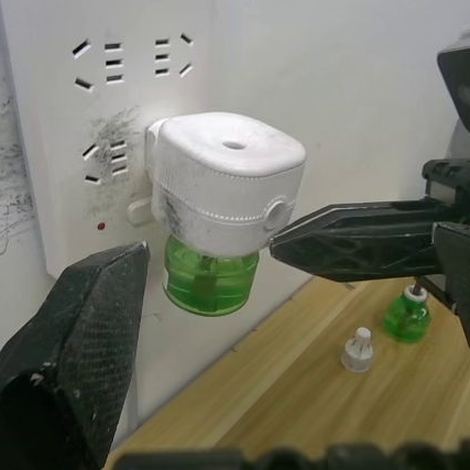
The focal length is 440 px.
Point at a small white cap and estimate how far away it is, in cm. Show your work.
Position in the image: (357, 348)
Edge pixels: (343, 350), (372, 350)
Apparent span = 372 - 343 = 29 px
Actual span: about 2.7 cm
Depth = focal length * actual span / apparent span = 440 * 2.7 / 29 = 41.0 cm
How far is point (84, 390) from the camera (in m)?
0.07
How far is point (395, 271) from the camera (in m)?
0.16
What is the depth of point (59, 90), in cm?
15.7
